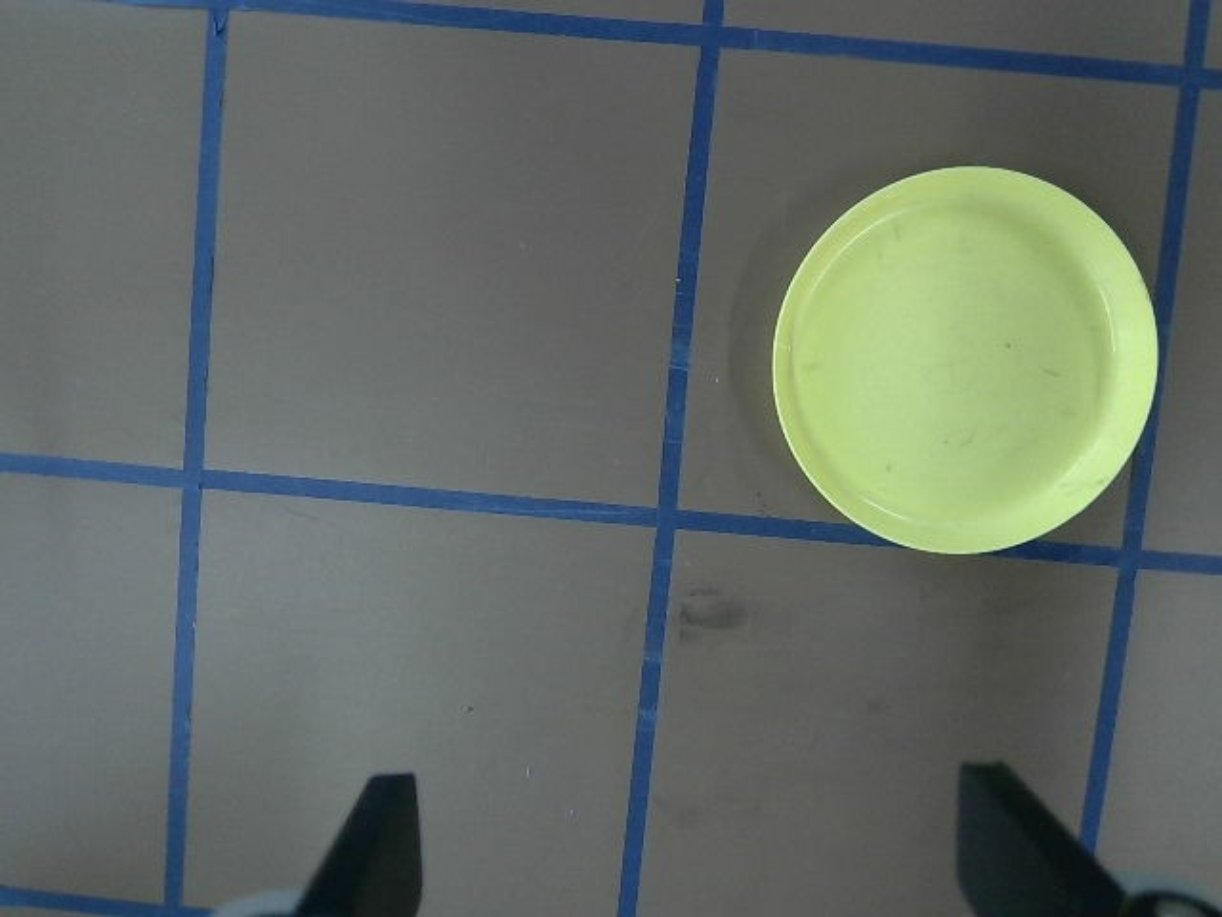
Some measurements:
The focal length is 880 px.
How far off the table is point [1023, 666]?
It's 0.000 m up.
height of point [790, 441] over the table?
It's 0.019 m up.
